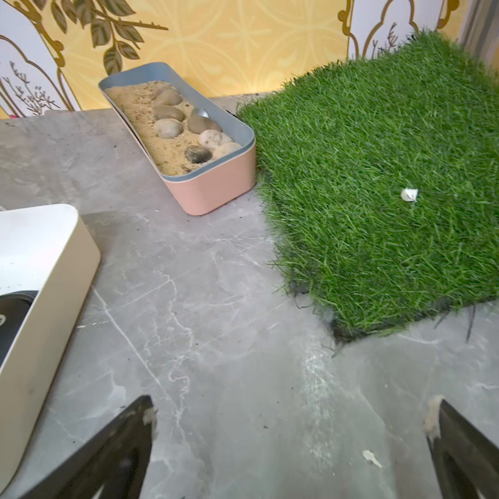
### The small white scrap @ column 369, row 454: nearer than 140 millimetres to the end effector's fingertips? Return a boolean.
true

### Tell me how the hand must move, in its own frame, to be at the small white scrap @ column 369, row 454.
42 millimetres to the right, 68 millimetres down, 26 millimetres forward

